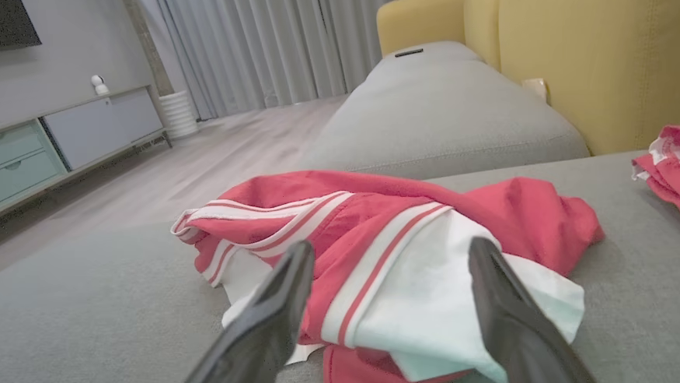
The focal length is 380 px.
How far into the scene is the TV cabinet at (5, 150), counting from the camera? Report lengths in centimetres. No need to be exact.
About 206 centimetres.
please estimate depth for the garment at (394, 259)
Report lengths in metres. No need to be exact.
About 0.22 metres.
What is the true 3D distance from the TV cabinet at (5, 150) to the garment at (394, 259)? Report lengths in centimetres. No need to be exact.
About 251 centimetres.
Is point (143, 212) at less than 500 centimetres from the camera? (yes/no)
Yes.
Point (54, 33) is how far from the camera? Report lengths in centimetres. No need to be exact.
About 286 centimetres.
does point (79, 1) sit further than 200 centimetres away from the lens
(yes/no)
Yes.
